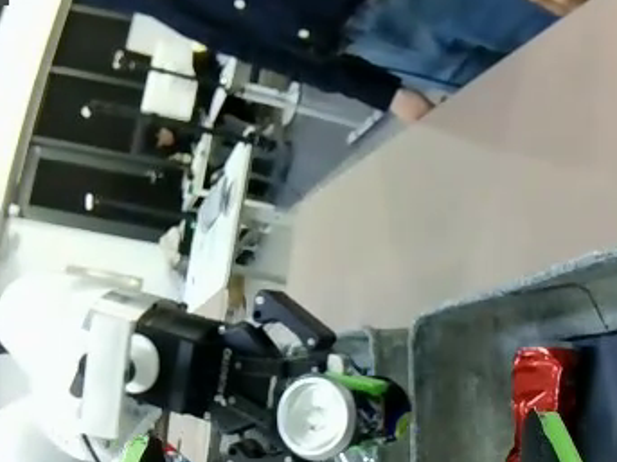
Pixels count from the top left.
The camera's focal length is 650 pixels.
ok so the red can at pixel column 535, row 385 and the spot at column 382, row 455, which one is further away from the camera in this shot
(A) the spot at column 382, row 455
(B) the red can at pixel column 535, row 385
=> A
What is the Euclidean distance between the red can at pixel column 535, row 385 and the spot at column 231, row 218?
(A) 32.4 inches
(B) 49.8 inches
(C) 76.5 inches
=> C
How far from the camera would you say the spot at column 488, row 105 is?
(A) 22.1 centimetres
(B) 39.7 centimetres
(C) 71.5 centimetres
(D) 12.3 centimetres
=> C
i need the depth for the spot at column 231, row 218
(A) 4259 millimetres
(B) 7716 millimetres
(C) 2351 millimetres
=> C
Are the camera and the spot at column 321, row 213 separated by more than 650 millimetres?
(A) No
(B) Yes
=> B
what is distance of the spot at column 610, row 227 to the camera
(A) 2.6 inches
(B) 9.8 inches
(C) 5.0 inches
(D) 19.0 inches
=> D
